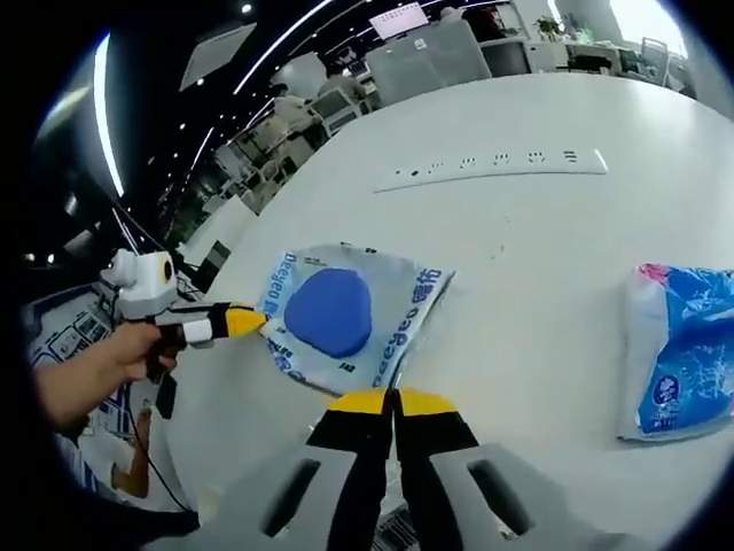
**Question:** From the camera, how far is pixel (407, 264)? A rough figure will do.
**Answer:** 20 centimeters.

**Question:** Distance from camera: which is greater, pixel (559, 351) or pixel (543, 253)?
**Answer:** Pixel (543, 253).

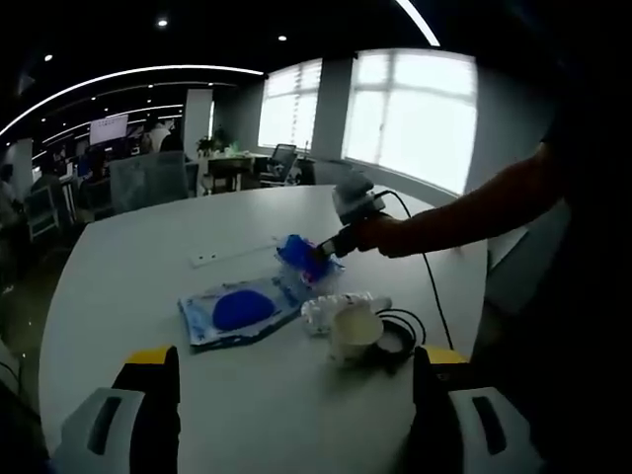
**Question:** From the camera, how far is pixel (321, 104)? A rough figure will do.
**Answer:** 258 centimeters.

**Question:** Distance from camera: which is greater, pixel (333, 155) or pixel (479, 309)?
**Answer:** Pixel (333, 155).

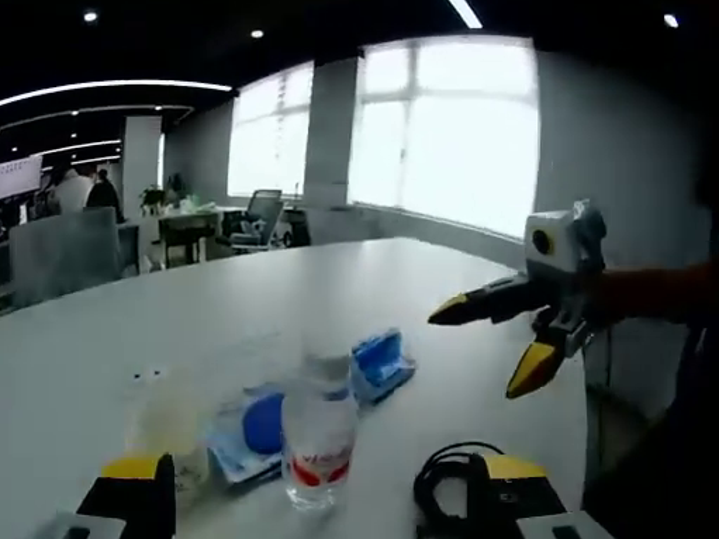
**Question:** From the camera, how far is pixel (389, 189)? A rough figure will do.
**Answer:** 267 centimeters.

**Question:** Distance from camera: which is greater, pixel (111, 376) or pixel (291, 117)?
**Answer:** Pixel (291, 117).

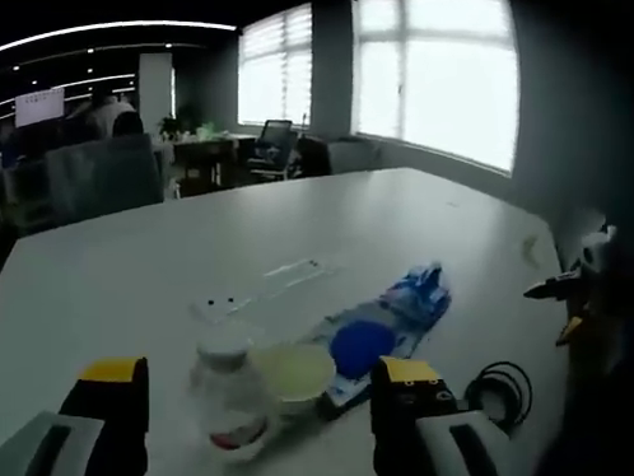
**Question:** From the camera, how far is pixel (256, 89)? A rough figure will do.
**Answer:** 365 centimeters.

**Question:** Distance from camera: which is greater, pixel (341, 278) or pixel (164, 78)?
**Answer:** Pixel (164, 78).

